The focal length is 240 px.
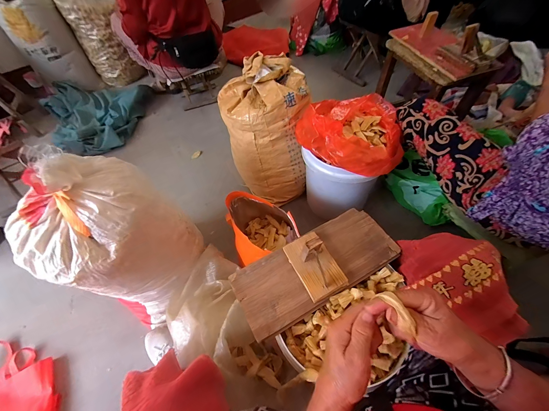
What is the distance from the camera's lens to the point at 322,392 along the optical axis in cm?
28.0

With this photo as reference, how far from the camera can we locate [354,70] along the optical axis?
5.342 feet

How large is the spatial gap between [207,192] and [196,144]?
347 mm

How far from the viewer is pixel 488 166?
2.118 feet

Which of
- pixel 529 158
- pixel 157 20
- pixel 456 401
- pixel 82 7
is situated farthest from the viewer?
pixel 82 7

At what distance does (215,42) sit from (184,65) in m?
0.235

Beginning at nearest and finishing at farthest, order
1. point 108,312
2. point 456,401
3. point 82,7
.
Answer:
point 456,401
point 108,312
point 82,7

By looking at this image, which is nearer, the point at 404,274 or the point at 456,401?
the point at 456,401

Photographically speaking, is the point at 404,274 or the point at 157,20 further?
the point at 157,20

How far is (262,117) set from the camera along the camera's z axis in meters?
0.790

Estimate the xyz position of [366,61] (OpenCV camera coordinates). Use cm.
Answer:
(63.0, -98.7, 164.1)

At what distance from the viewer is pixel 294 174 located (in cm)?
97.4

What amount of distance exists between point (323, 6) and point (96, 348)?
7.278 ft

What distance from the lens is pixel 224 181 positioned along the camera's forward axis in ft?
3.769

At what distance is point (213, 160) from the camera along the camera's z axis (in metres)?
1.229

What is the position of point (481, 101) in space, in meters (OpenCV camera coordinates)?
(1.124, -0.566, 1.303)

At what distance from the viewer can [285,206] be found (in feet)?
3.462

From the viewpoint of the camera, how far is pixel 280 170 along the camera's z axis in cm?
95.0

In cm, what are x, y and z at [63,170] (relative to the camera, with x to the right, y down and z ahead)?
(-42.6, -7.2, 48.6)

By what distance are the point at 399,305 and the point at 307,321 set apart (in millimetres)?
316

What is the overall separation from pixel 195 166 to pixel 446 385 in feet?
3.933

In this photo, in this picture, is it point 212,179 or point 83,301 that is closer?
point 83,301

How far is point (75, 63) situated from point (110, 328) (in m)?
1.789
